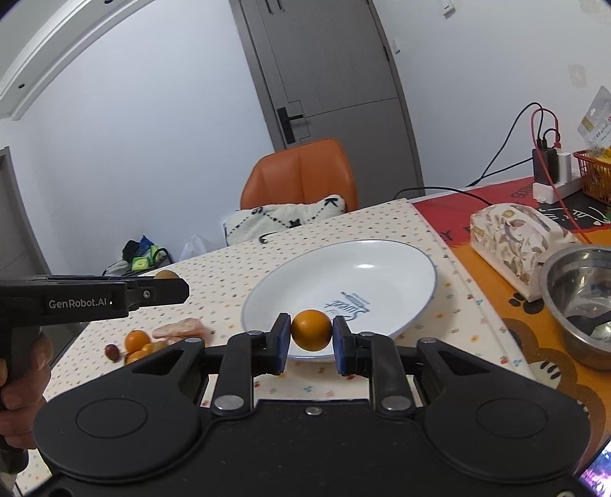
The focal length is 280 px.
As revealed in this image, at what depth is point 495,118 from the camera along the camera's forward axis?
0.783 metres

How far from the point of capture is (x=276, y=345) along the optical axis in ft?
0.325

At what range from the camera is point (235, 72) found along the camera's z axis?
60.01 inches

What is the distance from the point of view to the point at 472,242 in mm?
342

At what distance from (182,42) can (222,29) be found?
293 millimetres

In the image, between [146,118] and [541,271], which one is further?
[146,118]

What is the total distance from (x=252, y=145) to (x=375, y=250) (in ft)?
5.281

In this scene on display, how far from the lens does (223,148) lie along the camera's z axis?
1731 millimetres

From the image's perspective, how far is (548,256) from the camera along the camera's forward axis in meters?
0.206

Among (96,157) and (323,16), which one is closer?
(323,16)

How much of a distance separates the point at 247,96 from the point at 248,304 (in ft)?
5.575

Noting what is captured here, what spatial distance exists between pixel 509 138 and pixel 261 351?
1.036 m

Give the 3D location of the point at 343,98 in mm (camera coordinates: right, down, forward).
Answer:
(184, -967, 1607)

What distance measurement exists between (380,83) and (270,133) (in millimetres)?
786

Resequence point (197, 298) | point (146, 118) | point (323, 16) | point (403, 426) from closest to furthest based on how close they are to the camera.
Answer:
point (403, 426) < point (197, 298) < point (323, 16) < point (146, 118)

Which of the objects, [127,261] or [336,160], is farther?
[127,261]

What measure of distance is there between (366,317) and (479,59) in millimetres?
1005

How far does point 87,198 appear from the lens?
5.914ft

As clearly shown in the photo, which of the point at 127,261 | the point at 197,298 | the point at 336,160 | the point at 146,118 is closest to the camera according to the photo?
the point at 197,298

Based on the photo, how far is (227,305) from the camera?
405 mm

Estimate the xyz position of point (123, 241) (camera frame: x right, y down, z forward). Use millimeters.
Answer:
(-1570, -92, 1968)

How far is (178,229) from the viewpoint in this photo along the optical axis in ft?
6.382

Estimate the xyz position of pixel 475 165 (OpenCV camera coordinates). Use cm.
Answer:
(70.5, -37.9, 106.3)
